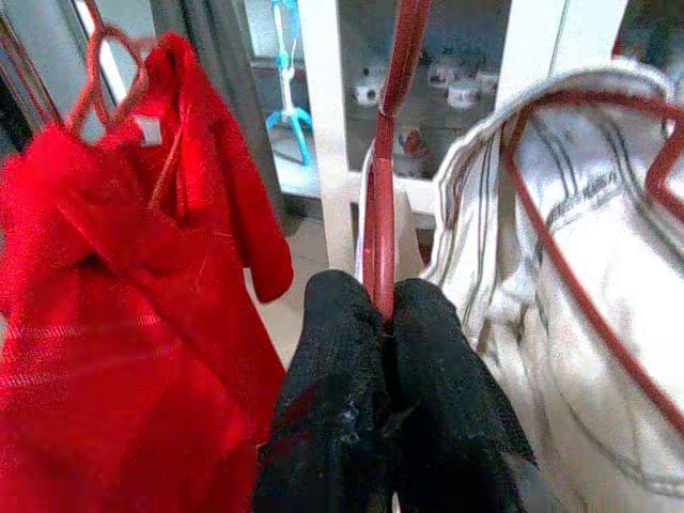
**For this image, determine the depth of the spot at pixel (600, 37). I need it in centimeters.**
50.7cm

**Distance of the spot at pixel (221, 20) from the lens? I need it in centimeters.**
95.7cm

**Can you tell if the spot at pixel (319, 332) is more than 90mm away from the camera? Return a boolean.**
False

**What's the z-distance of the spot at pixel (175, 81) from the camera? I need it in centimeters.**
33.2cm

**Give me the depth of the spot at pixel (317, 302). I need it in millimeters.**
82mm

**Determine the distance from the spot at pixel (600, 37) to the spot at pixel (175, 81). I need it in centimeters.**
48.2cm

